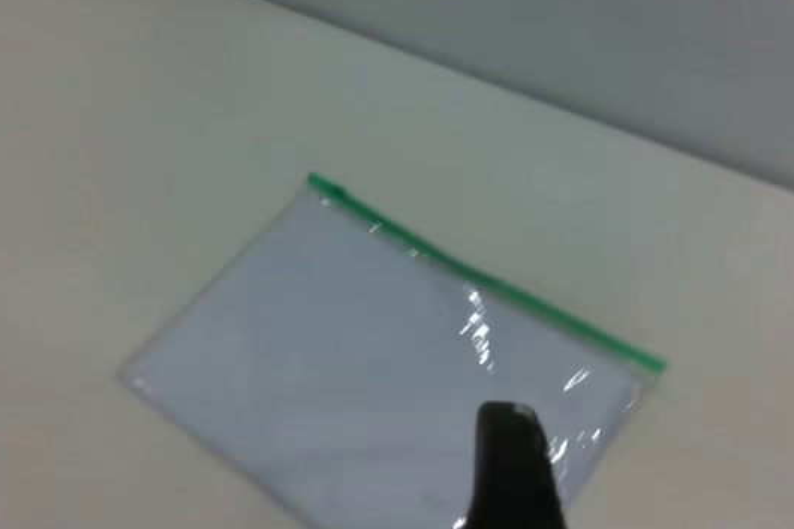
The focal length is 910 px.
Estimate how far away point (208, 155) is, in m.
0.788
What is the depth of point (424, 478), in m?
0.613
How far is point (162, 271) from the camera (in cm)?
71.8
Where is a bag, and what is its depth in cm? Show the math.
Position in the image: (337, 360)
Edges: (294, 513), (465, 267)
Span in pixels = sqrt((465 - 294)^2 + (513 - 267)^2) = 300 px
True span: about 22.6 cm
Depth = focal length * true span / span in pixels = 910 * 22.6 / 300 = 68.6 cm
